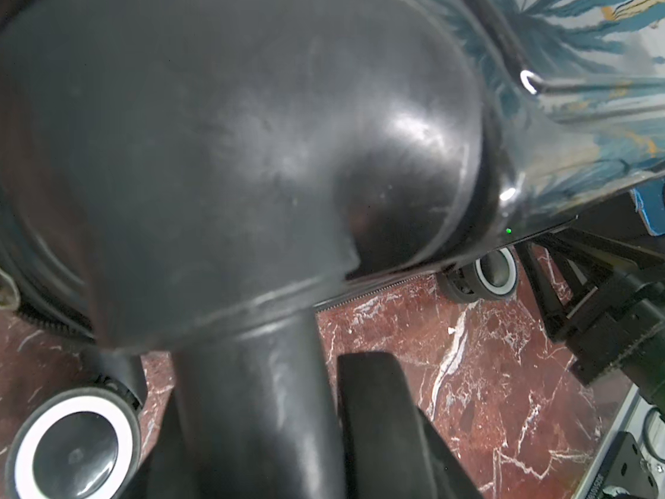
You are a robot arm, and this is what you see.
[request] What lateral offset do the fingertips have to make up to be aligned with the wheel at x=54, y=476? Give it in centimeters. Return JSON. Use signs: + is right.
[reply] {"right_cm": -10.5}
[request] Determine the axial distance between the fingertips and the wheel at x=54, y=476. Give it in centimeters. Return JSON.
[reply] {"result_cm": 4.1}
